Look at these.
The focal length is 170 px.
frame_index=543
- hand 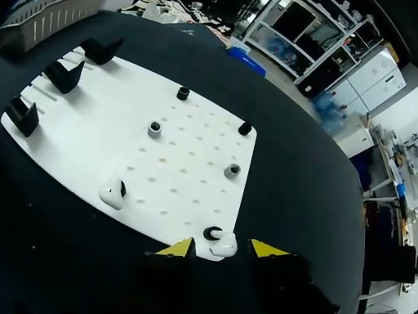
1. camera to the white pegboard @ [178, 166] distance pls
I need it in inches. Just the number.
5.8
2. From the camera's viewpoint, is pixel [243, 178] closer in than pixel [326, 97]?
Yes
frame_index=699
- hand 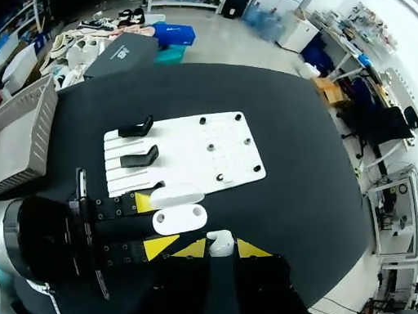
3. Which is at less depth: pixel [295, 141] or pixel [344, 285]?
pixel [295, 141]
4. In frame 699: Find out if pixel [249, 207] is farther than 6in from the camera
Yes
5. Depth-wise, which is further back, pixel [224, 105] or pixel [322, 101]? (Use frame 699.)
pixel [322, 101]
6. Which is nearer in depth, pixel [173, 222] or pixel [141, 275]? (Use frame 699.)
pixel [173, 222]
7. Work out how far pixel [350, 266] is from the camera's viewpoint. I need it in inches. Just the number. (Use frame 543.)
7.5
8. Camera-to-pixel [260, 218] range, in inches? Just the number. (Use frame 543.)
6.4
